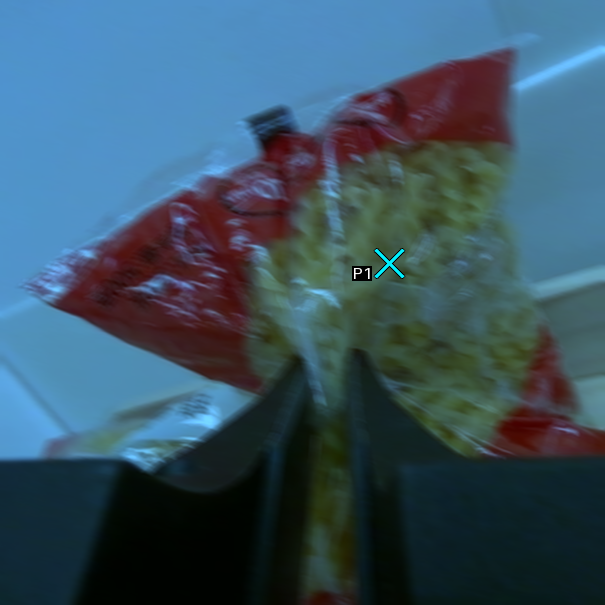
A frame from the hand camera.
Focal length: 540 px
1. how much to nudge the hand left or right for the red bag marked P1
1.5 centimeters to the right
